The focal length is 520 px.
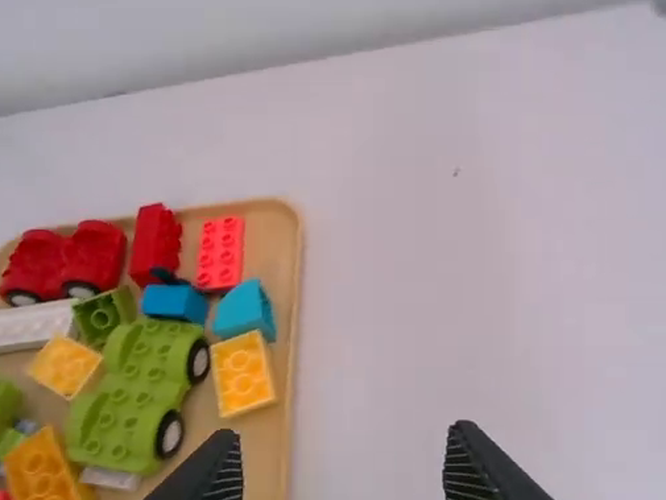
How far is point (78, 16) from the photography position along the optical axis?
51.7 cm

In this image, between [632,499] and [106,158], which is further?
[106,158]

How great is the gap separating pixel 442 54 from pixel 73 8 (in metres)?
0.361

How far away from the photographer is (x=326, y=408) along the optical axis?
0.307 metres

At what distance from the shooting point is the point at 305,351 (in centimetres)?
33.2

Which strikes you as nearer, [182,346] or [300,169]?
[182,346]

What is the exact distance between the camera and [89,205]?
46.5 centimetres

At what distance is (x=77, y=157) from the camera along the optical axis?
513mm

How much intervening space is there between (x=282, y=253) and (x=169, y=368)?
0.116 metres

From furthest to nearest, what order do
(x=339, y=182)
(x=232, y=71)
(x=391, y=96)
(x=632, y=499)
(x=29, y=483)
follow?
1. (x=232, y=71)
2. (x=391, y=96)
3. (x=339, y=182)
4. (x=29, y=483)
5. (x=632, y=499)

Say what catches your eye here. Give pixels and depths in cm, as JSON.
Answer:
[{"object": "flatter red block", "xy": [220, 251], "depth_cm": 38.2}, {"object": "upright-looking red block", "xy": [156, 240], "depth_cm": 37.0}, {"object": "long white block", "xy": [15, 330], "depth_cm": 37.4}, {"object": "yellow-orange block", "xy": [244, 374], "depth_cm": 30.6}]

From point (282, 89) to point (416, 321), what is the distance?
288 millimetres

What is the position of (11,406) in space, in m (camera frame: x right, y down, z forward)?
(-0.201, 0.098, 0.319)

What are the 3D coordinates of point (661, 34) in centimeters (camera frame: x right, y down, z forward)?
(28.1, -18.4, 43.7)

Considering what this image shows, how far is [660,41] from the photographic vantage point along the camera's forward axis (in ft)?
1.420

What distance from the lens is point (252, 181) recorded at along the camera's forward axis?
1.433 feet

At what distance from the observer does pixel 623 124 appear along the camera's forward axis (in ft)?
1.269

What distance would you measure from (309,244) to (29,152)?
1.134 feet
